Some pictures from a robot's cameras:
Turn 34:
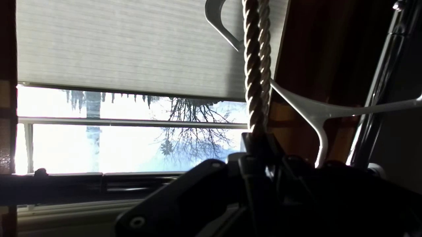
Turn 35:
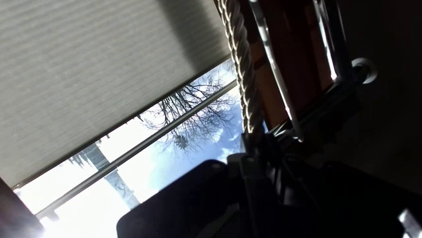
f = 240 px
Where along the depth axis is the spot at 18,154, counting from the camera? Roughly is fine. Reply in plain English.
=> The depth at the spot at 18,154 is 740 millimetres.
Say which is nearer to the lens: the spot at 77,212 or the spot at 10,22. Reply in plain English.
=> Between the spot at 77,212 and the spot at 10,22, the one closer to the camera is the spot at 10,22.
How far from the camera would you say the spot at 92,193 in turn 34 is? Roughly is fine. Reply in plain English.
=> From the lens, the spot at 92,193 in turn 34 is about 214 millimetres away.
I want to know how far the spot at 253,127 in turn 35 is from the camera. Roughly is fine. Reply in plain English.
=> The estimated depth of the spot at 253,127 in turn 35 from the camera is 148 millimetres.
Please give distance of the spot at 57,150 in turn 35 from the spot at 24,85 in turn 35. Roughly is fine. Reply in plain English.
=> Taking depth into account, the spot at 57,150 in turn 35 and the spot at 24,85 in turn 35 are 220 millimetres apart.
